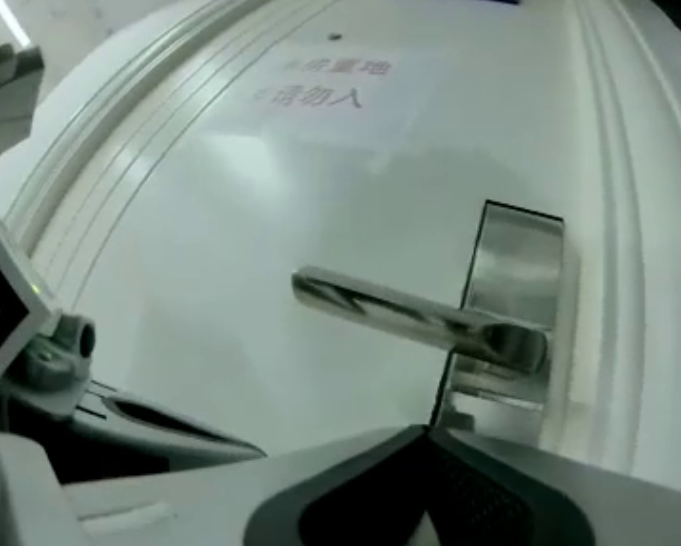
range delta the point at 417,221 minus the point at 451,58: -10 centimetres
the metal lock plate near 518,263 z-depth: 18 centimetres
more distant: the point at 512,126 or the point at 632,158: the point at 512,126
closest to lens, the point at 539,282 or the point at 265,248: the point at 539,282
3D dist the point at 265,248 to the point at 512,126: 27 centimetres
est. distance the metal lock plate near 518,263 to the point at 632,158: 15 centimetres
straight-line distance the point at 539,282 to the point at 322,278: 15 centimetres
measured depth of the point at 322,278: 15 centimetres
